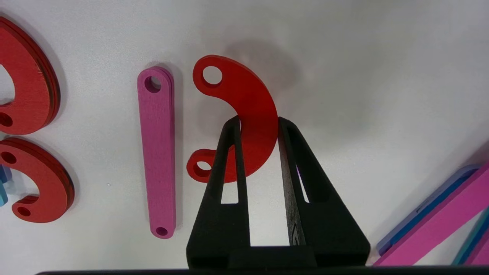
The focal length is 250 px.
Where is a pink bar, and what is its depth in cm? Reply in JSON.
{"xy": [157, 114], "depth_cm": 14.0}
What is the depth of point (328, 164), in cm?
15.2
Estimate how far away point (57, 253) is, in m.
0.216
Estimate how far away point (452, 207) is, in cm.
14.4
